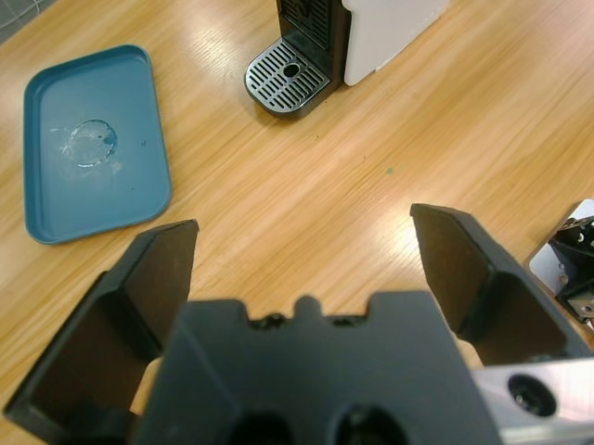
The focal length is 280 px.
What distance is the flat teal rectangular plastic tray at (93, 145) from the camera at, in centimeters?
Estimated at 33.1 centimeters.

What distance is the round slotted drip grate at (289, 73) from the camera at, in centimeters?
Estimated at 31.2 centimeters.

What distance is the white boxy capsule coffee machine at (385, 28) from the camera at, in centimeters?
Estimated at 28.0 centimeters.

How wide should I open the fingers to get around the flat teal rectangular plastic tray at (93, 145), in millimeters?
Something like 170 millimeters.

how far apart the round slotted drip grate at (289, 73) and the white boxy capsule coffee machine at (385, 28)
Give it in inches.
Roughly 4.3 inches.

